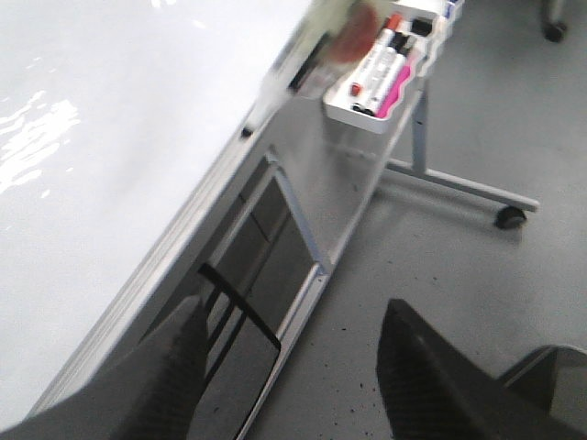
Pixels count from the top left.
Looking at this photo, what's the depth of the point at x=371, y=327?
108.0 cm
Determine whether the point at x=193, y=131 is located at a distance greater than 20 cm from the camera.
yep
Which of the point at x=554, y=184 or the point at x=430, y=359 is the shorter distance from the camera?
the point at x=430, y=359
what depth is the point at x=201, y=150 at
34.0 cm
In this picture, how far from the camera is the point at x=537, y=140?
125.4 cm
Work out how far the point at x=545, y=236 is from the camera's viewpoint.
111.1 cm
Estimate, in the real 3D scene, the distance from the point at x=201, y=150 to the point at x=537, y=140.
118.2 cm
